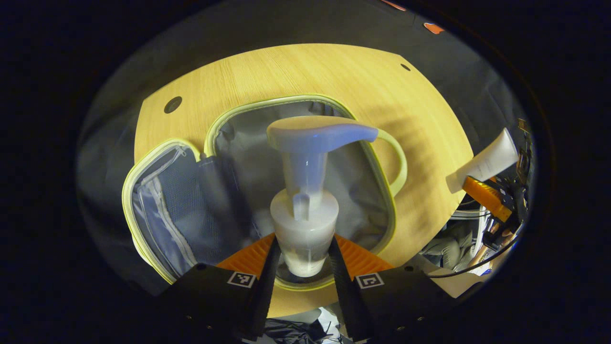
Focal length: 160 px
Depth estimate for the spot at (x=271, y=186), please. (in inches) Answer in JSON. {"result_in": 9.1}
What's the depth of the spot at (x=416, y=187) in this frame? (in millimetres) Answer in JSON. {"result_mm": 323}
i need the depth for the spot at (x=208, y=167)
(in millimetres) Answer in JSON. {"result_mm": 178}
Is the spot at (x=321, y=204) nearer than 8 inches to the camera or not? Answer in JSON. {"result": true}
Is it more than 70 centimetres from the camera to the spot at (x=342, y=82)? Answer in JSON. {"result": false}
